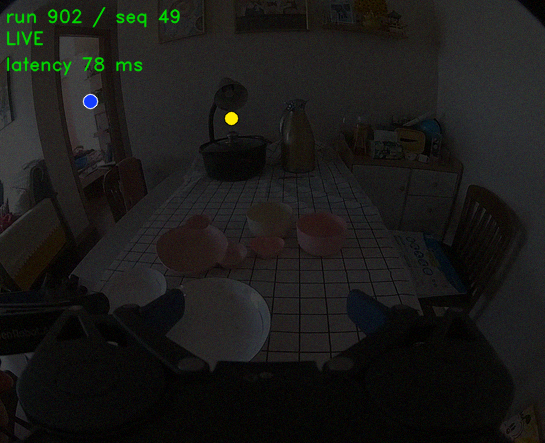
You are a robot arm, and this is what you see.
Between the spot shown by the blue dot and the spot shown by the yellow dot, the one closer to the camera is the spot shown by the yellow dot.
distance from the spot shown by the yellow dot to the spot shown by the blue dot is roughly 2786 millimeters
